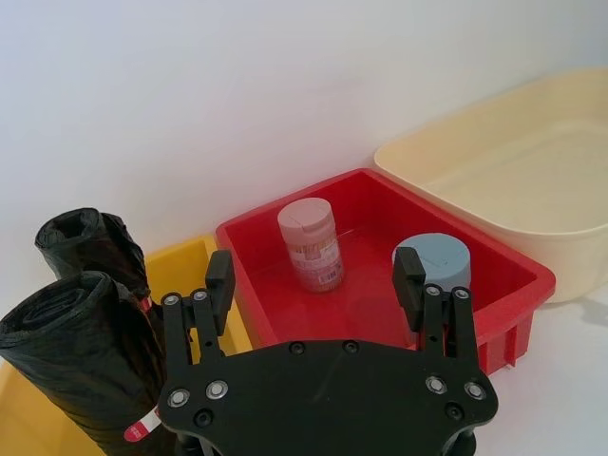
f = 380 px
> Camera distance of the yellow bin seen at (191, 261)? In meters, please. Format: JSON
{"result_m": 0.381}
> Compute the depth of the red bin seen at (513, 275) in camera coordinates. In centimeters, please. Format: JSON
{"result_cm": 25.2}
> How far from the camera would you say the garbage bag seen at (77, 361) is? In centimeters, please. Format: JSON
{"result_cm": 15.2}
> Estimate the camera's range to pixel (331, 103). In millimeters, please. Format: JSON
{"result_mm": 407}
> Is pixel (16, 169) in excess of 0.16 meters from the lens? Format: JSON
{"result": true}
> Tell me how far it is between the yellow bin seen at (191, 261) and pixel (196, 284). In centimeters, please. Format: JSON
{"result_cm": 2.7}
